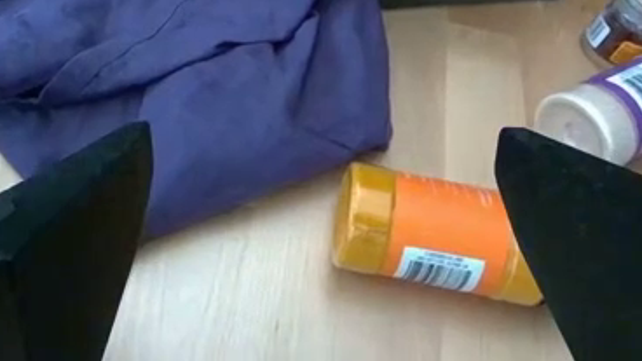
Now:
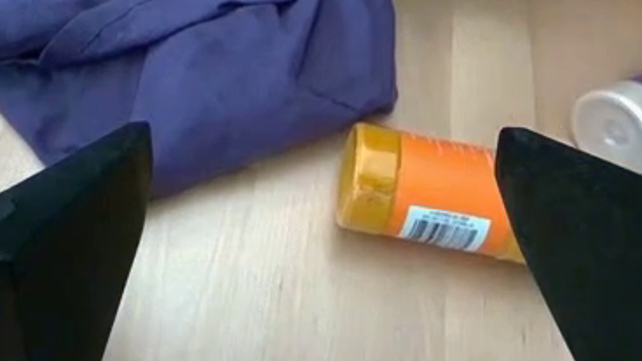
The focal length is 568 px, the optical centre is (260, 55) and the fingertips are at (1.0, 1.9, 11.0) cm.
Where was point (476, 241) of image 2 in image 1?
[471, 281]
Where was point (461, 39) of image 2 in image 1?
[455, 77]
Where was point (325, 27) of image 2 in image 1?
[320, 66]
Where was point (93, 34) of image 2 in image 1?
[92, 73]
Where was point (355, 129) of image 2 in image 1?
[350, 169]
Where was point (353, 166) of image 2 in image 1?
[348, 205]
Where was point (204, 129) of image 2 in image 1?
[201, 168]
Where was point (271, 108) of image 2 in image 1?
[267, 147]
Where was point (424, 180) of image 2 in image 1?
[419, 220]
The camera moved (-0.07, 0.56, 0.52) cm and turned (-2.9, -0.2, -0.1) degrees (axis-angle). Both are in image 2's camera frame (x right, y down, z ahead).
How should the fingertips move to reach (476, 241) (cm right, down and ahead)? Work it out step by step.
Same point in image 1: (471, 281)
Lens distortion: small
Without the rotation = (471, 281) rotated by (2.9, 0.2, 0.1) degrees = (469, 249)
Shift in y = 249 - 241 = 8 px, too small to triangulate
Estimated depth ≈ 23.5 cm
Right of the camera = (x - centre x) * depth / focal length = (476 - 260) * 23.5 / 568 = 8.9 cm
Down from the camera = (y - centre y) * depth / focal length = (241 - 55) * 23.5 / 568 = 7.7 cm
Offset = (right, down, depth) - fingertips = (8.9, 7.7, 23.5) - (1.0, 1.9, 11.0) = (7.9, 5.8, 12.5) cm
Between the fingers? no
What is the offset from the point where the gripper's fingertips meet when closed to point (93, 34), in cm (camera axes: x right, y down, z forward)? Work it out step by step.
Same point in image 1: (92, 73)
Lens distortion: small, but the parallax is too slight for a reliable depth
Estimated depth ≈ 29.6 cm
Right of the camera = (x - centre x) * depth / focal length = (93 - 260) * 29.6 / 568 = -8.7 cm
Down from the camera = (y - centre y) * depth / focal length = (34 - 55) * 29.6 / 568 = -1.1 cm
Offset = (right, down, depth) - fingertips = (-8.7, -1.1, 29.6) - (1.0, 1.9, 11.0) = (-9.7, -3.0, 18.6) cm
Between the fingers? no
